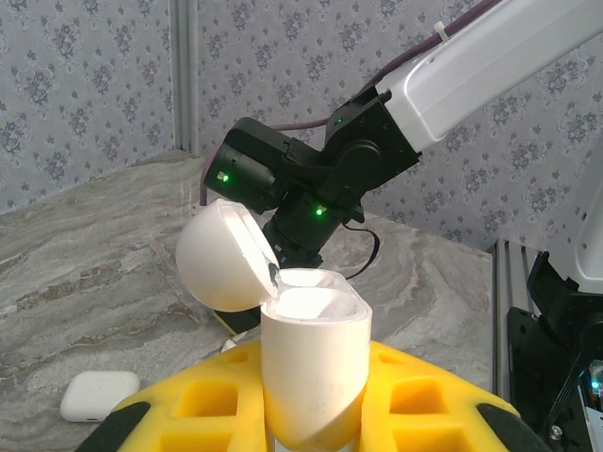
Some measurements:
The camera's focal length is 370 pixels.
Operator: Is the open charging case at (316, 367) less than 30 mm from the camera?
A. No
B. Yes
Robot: A
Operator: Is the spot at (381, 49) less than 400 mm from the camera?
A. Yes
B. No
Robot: B
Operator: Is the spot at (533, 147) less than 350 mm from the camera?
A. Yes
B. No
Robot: B
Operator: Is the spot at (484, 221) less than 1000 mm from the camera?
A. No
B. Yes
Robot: B
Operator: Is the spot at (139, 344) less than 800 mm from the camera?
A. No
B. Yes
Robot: B
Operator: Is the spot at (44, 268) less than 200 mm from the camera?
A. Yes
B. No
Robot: B
